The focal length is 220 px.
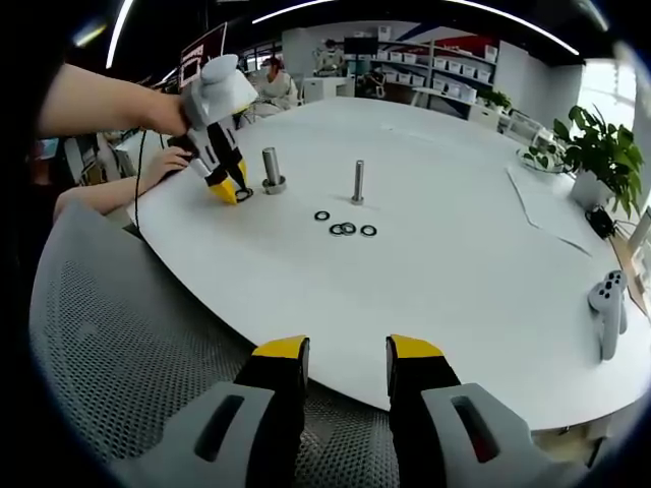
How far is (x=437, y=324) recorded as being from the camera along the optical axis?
0.164 meters

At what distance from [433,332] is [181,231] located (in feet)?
1.116

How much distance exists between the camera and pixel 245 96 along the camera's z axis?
0.599 ft

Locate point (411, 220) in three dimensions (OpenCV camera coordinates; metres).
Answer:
(0.093, -0.029, 0.262)

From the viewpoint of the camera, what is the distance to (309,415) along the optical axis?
0.116 metres

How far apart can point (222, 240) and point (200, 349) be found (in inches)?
5.40

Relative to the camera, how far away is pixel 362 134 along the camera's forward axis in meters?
0.496

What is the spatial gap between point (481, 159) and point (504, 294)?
0.425 m

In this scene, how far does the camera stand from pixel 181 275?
20.1 centimetres

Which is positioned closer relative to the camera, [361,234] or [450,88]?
[361,234]

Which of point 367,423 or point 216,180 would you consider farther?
point 216,180

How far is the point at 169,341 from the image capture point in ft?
0.482

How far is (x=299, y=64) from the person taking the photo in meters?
3.195

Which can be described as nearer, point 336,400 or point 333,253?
point 336,400

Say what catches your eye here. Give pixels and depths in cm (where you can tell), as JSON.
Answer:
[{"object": "thick stud", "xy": [271, 169], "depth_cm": 28.5}, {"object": "mesh chair", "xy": [122, 337]}]

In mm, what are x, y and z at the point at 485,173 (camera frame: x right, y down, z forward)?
(328, -156, 378)

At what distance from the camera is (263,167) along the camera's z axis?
14.77 inches

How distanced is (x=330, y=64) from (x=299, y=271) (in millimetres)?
4899
